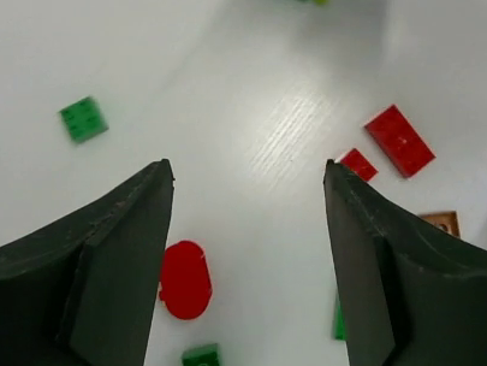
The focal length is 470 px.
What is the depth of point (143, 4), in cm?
46.9
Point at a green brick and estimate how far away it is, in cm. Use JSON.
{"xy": [84, 119], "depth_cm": 43.0}
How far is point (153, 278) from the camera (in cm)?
12.9
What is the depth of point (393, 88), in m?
0.466
